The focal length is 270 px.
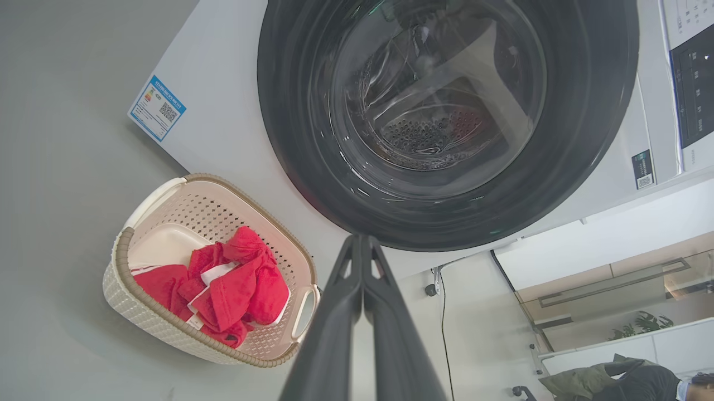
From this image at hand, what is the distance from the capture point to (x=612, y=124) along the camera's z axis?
0.952ft

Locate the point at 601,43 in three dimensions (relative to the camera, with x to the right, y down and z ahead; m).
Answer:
(0.244, -0.158, 0.260)

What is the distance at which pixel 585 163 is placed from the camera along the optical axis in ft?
1.065

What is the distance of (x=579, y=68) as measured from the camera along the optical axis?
286 mm

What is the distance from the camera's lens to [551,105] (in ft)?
1.071

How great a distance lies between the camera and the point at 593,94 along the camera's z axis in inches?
11.39

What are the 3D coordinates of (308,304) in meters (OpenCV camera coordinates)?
(-0.083, 0.178, 0.459)

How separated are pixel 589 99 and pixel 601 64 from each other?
3.8cm

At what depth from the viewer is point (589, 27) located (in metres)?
0.259

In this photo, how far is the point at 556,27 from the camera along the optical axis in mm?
282

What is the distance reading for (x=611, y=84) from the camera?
27.3cm

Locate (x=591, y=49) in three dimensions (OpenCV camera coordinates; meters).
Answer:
(0.240, -0.156, 0.269)

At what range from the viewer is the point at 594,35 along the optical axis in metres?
0.260
